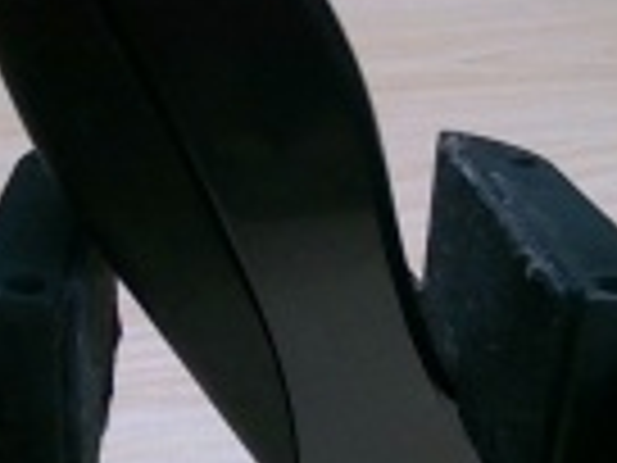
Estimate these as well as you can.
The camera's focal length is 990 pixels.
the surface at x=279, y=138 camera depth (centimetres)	7.8
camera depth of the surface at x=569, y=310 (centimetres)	8.0
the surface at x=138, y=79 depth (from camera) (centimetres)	7.3
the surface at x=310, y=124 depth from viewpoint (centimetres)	7.8
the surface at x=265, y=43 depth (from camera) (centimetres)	7.4
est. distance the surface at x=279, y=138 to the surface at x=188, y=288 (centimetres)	1.8
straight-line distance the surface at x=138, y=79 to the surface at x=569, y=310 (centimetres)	3.8
